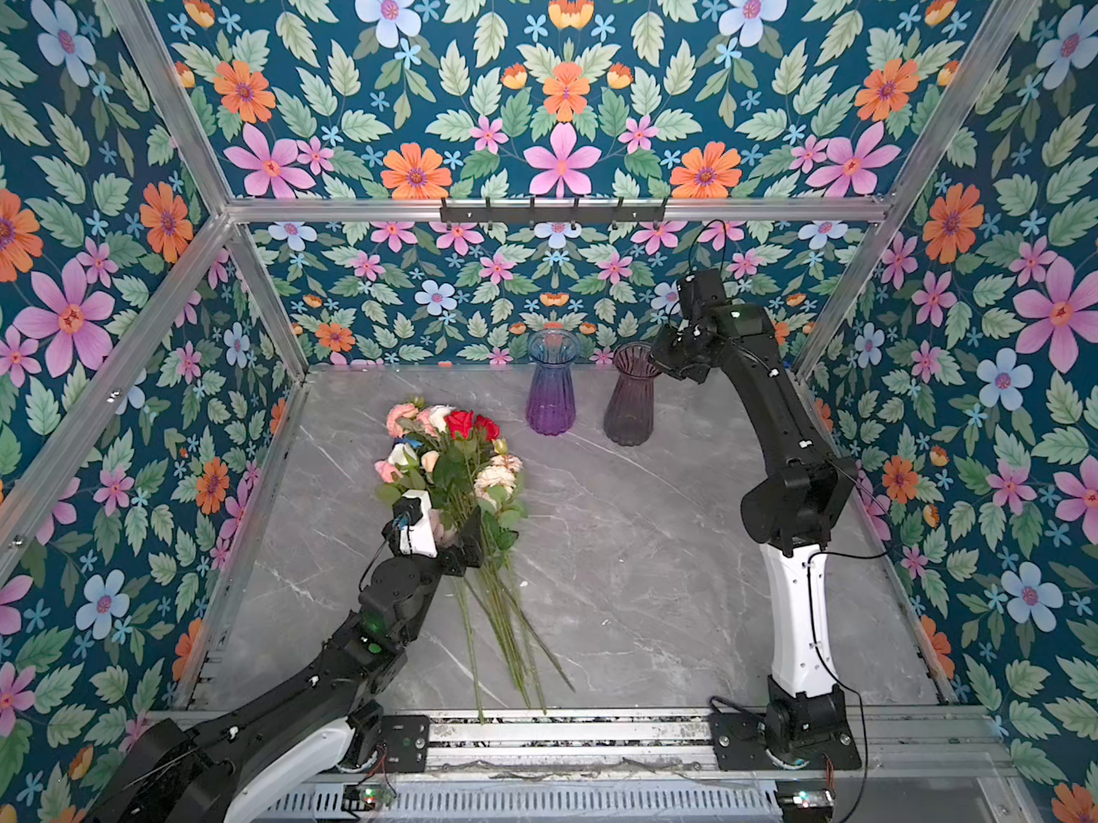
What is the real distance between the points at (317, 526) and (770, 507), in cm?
76.8
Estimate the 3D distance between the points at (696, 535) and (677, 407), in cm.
30.1
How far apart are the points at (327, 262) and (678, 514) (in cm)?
83.7
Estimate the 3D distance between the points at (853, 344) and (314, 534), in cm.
113.4
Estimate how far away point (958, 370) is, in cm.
82.8
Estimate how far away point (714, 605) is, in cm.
88.2
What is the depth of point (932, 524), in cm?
88.6
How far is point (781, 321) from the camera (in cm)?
116.4
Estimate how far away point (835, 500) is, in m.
0.600
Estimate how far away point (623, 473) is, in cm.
105.0
